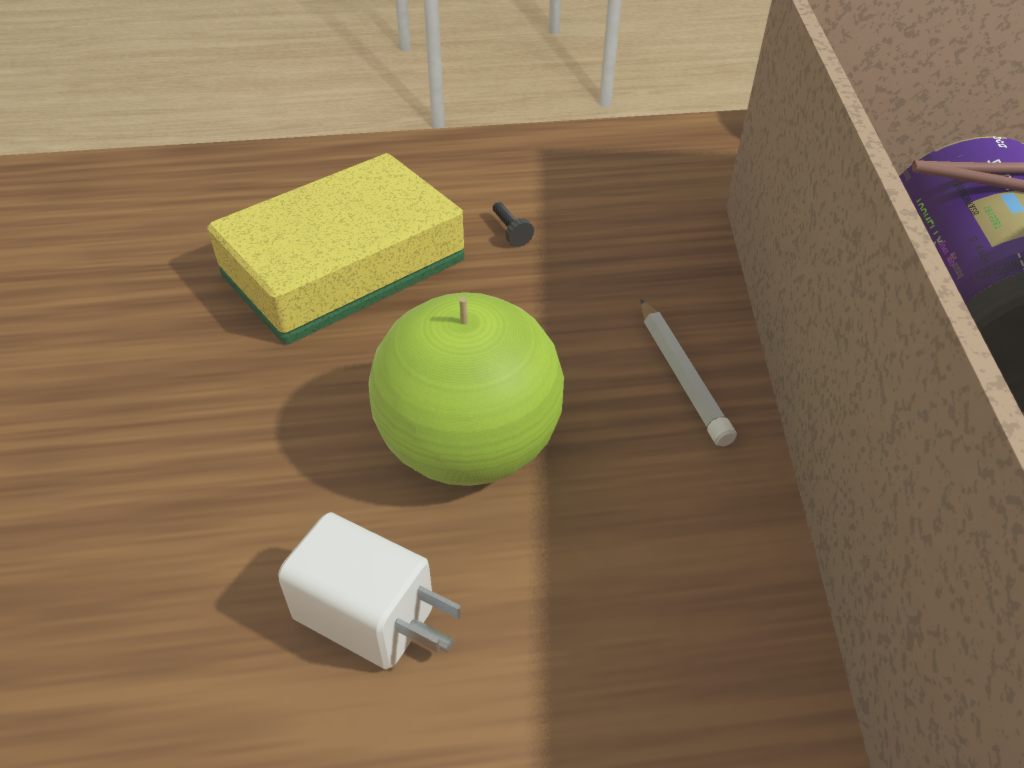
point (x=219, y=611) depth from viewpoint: 0.29 meters.
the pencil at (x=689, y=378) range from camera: 0.35 meters.
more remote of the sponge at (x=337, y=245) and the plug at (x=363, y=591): The sponge.
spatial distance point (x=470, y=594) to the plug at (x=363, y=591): 0.05 meters.
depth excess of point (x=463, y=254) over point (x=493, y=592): 0.12 meters.
